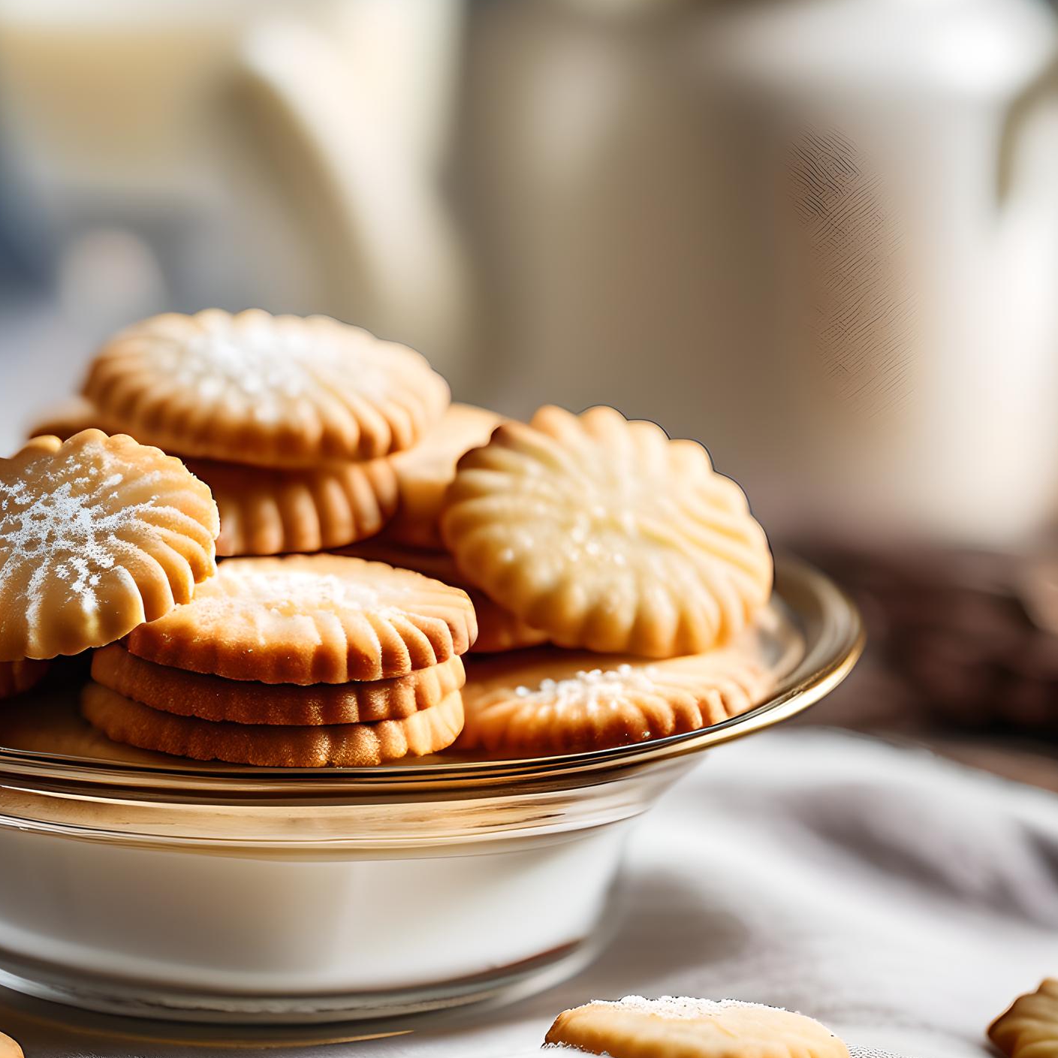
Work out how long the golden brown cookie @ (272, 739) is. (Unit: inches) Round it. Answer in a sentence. Based on the photo, the length of the golden brown cookie @ (272, 739) is estimated at 2 inches.
